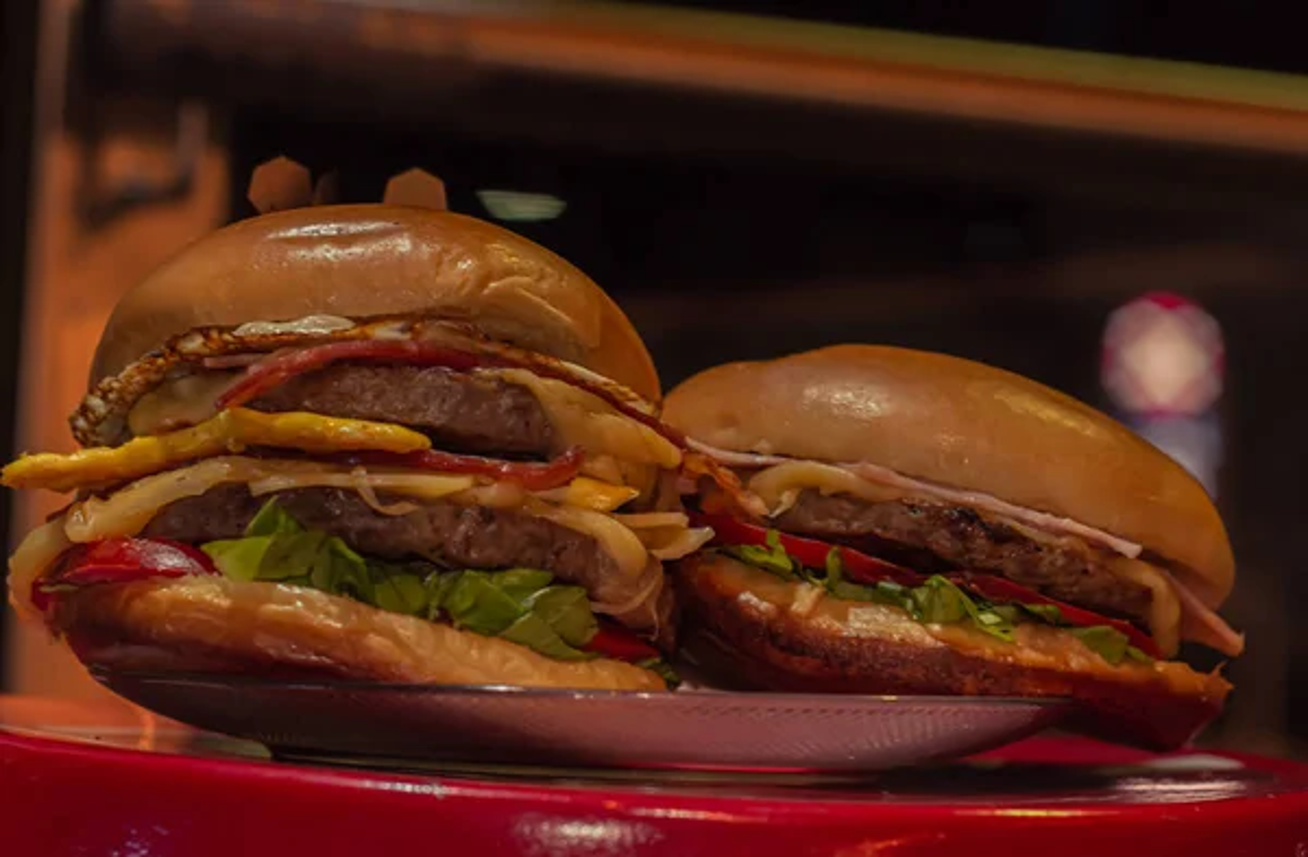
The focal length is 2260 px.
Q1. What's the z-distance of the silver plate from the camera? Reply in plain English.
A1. The silver plate lies at roughly 37.2 cm from the camera.

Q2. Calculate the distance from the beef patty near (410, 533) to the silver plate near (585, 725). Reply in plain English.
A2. The actual distance between the beef patty near (410, 533) and the silver plate near (585, 725) is close to 5.7 cm.

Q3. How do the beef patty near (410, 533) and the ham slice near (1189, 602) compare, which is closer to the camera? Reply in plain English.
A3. Between the beef patty near (410, 533) and the ham slice near (1189, 602), the one closer to the camera is the beef patty.

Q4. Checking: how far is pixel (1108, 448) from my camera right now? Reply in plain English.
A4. The distance from the camera to pixel (1108, 448) is 48.7 cm.

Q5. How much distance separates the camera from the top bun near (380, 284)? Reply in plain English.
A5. The distance from the camera to the top bun near (380, 284) is 41.1 cm.

